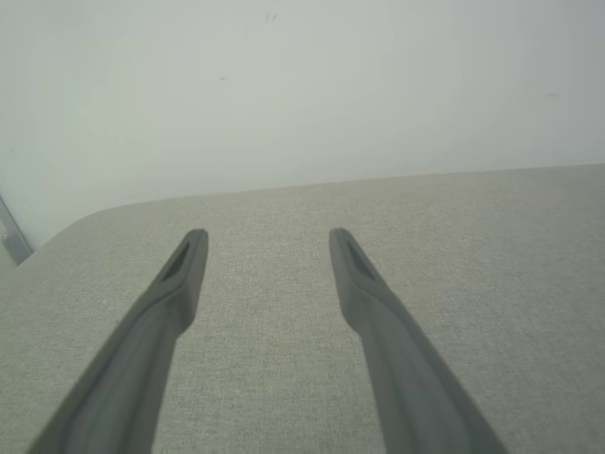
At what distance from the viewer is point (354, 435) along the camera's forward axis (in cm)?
19.1

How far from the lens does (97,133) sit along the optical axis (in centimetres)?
63.6

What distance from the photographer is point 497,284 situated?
0.906 ft

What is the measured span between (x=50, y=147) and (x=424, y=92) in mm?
830

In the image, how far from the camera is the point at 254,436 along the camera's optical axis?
7.53 inches

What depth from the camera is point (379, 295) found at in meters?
0.08

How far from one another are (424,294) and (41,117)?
815 mm

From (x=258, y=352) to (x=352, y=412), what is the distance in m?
0.08

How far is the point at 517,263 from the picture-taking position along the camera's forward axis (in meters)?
0.29

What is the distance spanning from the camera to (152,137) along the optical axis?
25.36 inches

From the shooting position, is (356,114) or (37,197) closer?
(356,114)

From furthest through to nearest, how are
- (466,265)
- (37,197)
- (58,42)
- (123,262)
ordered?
(37,197)
(58,42)
(123,262)
(466,265)

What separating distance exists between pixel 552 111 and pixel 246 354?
774 millimetres

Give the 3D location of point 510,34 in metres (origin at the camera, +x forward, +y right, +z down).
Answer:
(0.570, 0.390, -0.359)

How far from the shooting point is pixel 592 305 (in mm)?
250

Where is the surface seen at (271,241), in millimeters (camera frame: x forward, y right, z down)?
(357, -36, 16)

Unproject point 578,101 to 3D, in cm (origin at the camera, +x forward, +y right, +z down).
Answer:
(63.6, 57.0, -25.9)

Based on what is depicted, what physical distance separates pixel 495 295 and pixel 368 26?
515 millimetres

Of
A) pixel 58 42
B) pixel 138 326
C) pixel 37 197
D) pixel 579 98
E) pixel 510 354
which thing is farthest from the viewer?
pixel 37 197

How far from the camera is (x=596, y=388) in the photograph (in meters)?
0.20

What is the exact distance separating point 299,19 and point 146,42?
11.62 inches

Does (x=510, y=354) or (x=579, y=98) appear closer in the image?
(x=510, y=354)

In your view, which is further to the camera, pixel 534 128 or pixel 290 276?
pixel 534 128
